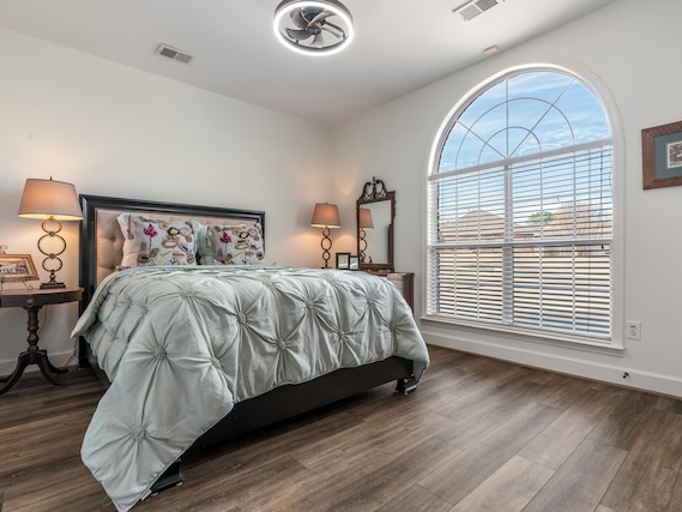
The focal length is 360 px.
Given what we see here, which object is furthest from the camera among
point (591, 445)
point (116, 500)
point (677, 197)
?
point (677, 197)

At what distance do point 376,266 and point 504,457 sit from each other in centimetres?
285

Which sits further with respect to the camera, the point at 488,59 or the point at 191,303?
the point at 488,59

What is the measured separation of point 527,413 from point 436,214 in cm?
226

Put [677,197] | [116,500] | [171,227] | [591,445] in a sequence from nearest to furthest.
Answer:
1. [116,500]
2. [591,445]
3. [677,197]
4. [171,227]

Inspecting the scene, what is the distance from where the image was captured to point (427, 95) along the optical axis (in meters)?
3.90

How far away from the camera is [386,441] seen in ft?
5.86

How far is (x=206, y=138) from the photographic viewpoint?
4004 mm

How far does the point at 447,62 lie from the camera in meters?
3.42

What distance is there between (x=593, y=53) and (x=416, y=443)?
3102 mm

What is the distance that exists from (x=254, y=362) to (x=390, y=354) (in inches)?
38.2

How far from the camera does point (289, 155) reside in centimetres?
472

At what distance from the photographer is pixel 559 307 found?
291cm

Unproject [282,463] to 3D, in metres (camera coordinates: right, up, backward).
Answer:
(-0.26, -0.93, -1.61)

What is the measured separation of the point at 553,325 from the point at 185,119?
4.11 meters

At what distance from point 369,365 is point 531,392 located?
46.6 inches

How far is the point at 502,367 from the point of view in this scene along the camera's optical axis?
3.02 m

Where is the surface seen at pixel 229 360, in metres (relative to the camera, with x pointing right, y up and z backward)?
(-0.49, -0.46, -1.58)

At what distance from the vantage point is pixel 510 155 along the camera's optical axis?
327 centimetres

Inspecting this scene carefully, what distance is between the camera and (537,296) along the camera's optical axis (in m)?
3.06

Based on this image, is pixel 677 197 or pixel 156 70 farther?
pixel 156 70

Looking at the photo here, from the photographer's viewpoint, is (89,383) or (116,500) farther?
(89,383)

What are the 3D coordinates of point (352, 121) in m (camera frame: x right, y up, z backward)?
(0.17, 1.83, -4.84)
